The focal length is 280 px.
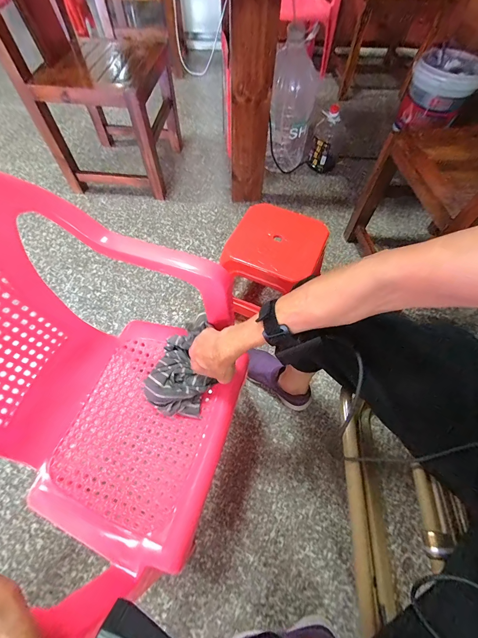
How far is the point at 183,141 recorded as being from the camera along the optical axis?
4.811 feet

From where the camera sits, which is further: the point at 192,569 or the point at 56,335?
the point at 192,569

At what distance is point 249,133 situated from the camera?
1028 mm

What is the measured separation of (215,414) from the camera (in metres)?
0.495

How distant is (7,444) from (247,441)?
0.530 m

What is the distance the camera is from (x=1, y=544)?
653 mm

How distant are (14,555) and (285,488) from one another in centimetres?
64.8

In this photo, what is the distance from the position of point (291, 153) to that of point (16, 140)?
4.590 feet

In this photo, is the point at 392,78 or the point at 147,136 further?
the point at 392,78

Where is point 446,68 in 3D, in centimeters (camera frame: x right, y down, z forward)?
(103.7, -125.4, 140.4)

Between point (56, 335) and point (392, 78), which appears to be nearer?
point (56, 335)

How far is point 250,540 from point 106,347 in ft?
1.849

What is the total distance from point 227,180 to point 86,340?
3.539 feet

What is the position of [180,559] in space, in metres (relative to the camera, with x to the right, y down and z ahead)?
(-0.083, 0.343, 0.399)

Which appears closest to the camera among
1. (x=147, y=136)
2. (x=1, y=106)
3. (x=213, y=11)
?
(x=147, y=136)

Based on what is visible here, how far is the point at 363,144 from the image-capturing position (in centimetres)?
144.8

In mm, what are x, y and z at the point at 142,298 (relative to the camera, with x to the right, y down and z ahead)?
(-341, -73, 988)

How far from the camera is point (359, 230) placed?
41.08 inches

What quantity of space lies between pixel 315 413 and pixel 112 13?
8.491 ft

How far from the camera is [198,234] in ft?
3.724

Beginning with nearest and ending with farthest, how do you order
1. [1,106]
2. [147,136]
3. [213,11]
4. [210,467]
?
[210,467]
[147,136]
[1,106]
[213,11]

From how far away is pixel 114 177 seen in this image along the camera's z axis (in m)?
1.156

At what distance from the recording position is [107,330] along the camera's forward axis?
3.018ft
